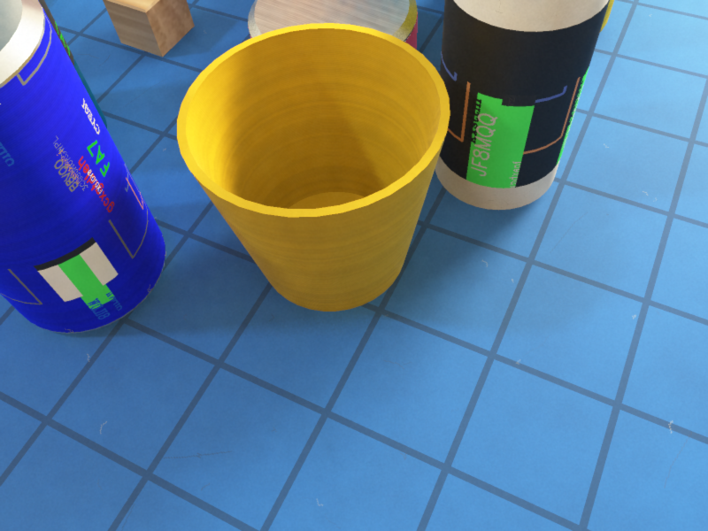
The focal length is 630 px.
* **point 134,488 depth estimate:** 22.5 cm
* **lens-to-cup at 316,152 distance:** 27.2 cm
* **estimated depth of point 408,67:** 22.5 cm
* **camera range to point 318,303:** 25.2 cm
* **point 539,142 depth estimate:** 24.9 cm
* **distance camera to point 648,398:** 23.2 cm
* **point 496,317 depth:** 25.4 cm
